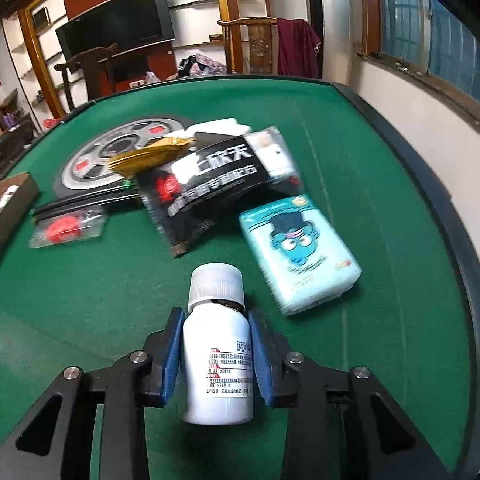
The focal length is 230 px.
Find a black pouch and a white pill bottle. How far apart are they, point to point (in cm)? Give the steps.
Black pouch: pixel (206, 181), depth: about 14.0 cm
White pill bottle: pixel (217, 355), depth: about 8.5 cm
Gap in the image plane: about 8.7 cm
Depth gap = 14.0 - 8.5 = 5.5 cm
Distance = sqrt(gap in the image plane^2 + depth gap^2) = sqrt(8.7^2 + 5.5^2) = 10.3 cm
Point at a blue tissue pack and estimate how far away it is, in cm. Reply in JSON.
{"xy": [298, 251], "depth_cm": 12.1}
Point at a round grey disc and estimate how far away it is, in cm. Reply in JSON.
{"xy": [95, 163], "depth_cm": 25.5}
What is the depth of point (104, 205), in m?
0.186
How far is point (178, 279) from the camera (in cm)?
14.4
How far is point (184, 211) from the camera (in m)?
0.145
